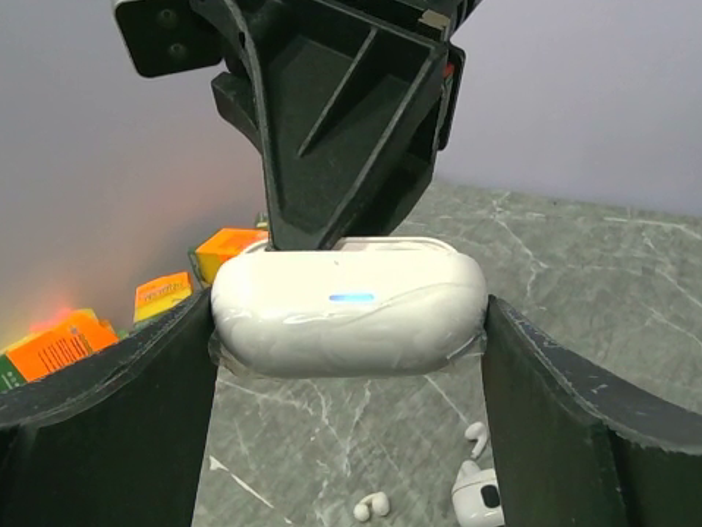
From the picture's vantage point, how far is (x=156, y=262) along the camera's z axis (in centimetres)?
81.5

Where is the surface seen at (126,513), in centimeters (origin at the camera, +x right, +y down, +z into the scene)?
(-3.5, 3.9, 9.3)

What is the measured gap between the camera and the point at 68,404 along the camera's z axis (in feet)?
0.264

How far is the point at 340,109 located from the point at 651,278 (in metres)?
0.555

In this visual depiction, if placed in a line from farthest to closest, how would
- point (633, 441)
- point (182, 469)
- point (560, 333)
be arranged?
point (560, 333)
point (182, 469)
point (633, 441)

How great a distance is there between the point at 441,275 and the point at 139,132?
0.712m

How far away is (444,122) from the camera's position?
0.707 feet

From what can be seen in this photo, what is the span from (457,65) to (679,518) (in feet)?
0.566

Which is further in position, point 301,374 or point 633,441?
point 301,374

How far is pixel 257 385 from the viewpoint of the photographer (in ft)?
2.035

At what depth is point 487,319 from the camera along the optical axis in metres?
0.134

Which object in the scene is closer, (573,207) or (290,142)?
(290,142)

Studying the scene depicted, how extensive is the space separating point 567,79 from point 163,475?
815mm

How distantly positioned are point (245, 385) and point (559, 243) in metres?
0.424

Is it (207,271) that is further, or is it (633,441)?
(207,271)

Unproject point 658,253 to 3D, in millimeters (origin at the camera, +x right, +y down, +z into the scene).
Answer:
(362, -11, 654)

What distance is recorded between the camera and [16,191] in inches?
26.82

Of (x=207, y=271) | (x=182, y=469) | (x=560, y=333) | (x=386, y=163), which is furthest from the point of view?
(x=207, y=271)

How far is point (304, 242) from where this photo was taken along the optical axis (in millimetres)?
158

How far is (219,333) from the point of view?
0.136m

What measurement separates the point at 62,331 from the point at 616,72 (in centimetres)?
76.8

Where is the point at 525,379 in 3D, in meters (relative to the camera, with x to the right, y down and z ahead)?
(0.031, 0.020, 0.100)

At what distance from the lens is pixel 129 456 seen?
9.3cm
